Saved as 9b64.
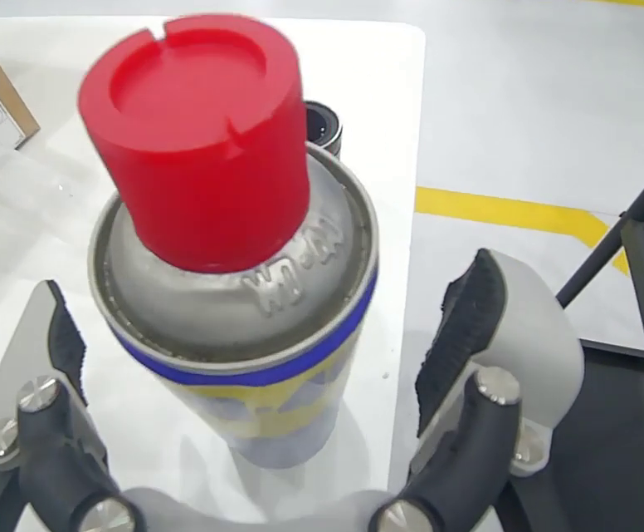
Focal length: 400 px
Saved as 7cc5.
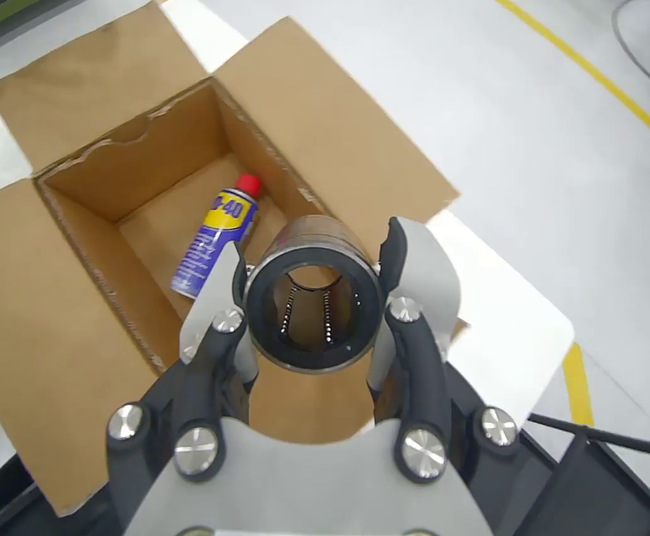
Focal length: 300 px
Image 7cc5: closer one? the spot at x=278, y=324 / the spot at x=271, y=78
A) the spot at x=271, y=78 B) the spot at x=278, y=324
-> B
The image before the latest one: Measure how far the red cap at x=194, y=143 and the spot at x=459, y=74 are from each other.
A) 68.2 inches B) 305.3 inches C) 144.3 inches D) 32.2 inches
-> A
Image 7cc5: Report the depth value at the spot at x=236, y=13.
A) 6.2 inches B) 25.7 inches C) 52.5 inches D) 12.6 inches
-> C
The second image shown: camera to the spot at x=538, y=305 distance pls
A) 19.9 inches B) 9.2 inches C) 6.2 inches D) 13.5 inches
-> A
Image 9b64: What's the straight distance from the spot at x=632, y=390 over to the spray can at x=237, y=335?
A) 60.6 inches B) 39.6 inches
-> B
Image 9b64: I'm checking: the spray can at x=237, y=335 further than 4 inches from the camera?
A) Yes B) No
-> B
